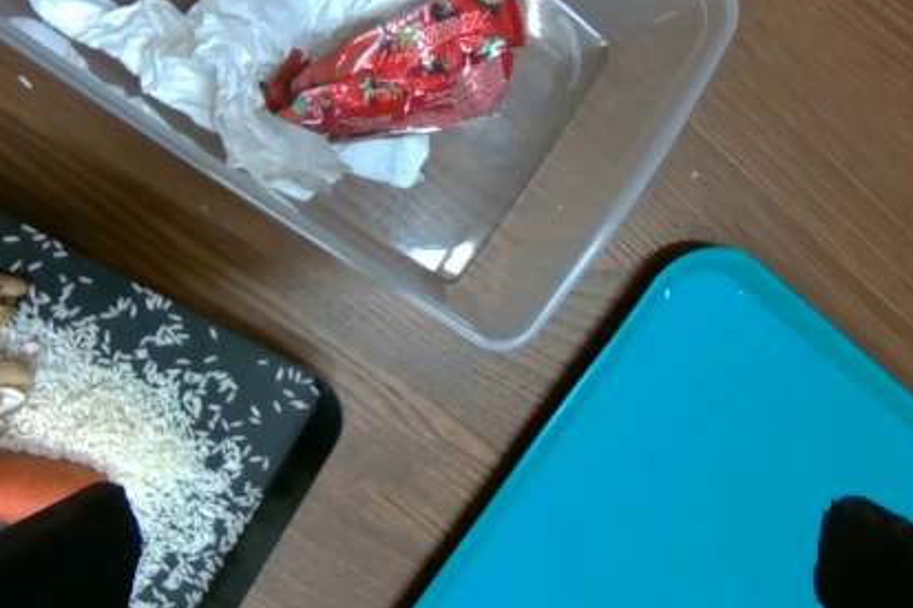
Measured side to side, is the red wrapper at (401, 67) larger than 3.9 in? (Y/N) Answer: N
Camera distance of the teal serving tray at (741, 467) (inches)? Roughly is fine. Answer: About 17 in from the camera.
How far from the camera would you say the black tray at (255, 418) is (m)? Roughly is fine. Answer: Looks like 0.36 m.
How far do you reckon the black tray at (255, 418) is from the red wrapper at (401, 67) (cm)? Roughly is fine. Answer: About 19 cm apart.
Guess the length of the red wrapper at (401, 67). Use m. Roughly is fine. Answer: Roughly 0.11 m at its longest.
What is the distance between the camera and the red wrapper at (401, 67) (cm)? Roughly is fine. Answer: The camera is 30 cm from the red wrapper at (401, 67).
